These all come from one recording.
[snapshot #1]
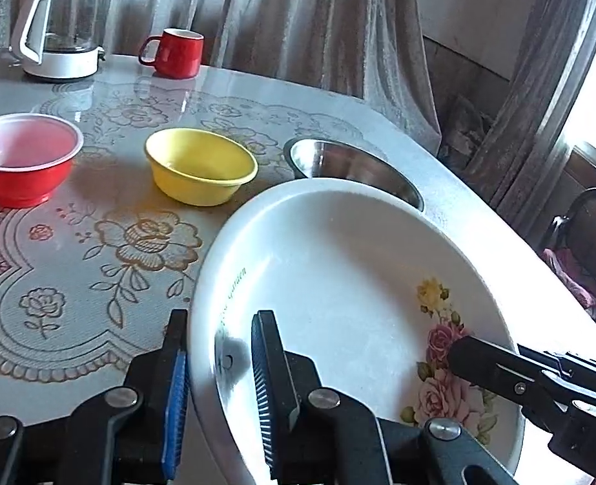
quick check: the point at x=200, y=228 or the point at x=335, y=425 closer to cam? the point at x=335, y=425
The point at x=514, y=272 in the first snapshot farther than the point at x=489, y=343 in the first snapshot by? about 37.9 centimeters
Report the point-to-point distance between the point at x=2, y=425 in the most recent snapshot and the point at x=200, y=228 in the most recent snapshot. about 30.7 centimeters
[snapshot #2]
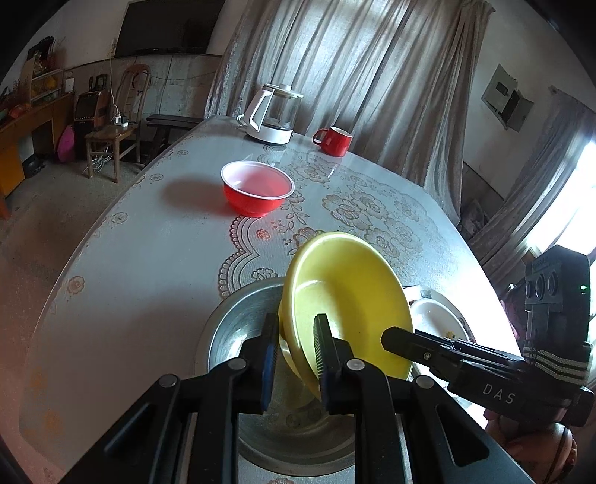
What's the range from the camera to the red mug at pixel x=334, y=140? about 66.7 centimeters
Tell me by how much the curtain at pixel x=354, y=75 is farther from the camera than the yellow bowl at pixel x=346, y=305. about 112.6 centimeters
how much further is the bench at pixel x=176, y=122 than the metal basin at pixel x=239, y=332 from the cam about 121.5 centimeters
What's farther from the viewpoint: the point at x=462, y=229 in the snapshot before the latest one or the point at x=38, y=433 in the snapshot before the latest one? the point at x=462, y=229 in the snapshot before the latest one
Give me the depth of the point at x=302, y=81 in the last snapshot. about 135.6 centimeters
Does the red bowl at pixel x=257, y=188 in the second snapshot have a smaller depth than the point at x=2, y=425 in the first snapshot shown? no
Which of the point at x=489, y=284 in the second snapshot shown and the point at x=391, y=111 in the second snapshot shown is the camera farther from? the point at x=391, y=111 in the second snapshot shown
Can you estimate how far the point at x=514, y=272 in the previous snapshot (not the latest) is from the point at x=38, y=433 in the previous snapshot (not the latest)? about 60.2 centimeters
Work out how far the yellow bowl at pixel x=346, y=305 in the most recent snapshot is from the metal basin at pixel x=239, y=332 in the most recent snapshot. about 9.7 centimeters
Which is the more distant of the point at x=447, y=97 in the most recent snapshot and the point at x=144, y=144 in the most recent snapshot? the point at x=144, y=144 in the most recent snapshot
